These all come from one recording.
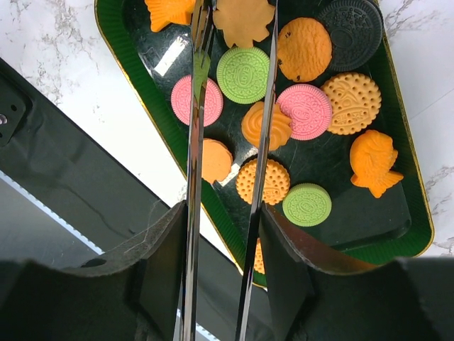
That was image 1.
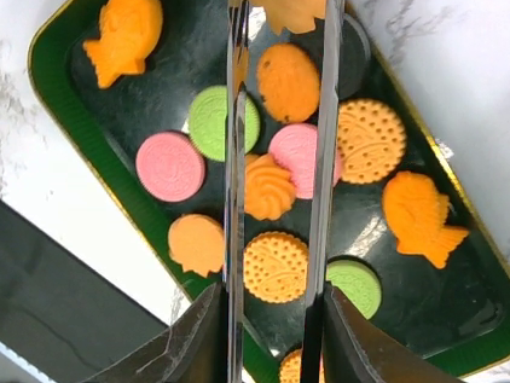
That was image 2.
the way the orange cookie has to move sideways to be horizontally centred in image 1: left.
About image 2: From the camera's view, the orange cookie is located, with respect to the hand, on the right.
